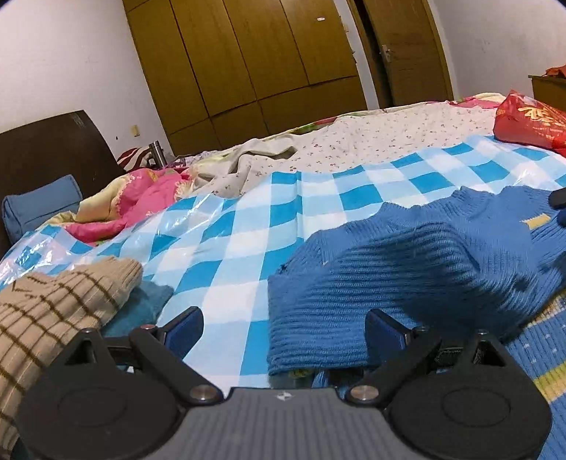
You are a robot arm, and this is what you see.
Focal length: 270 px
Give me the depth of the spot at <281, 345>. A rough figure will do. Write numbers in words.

seventeen centimetres

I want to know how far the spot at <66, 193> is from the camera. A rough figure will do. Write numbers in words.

seventy-nine centimetres

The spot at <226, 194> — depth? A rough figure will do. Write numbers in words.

fifty-two centimetres

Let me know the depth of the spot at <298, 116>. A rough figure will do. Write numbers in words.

two hundred one centimetres

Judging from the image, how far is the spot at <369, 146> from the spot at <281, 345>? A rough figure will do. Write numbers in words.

fifty-eight centimetres

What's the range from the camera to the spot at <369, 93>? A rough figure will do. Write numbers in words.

two hundred thirty centimetres

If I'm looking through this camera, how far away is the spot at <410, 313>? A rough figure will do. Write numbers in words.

fifteen centimetres

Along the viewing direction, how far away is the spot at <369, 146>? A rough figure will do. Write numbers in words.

sixty-three centimetres

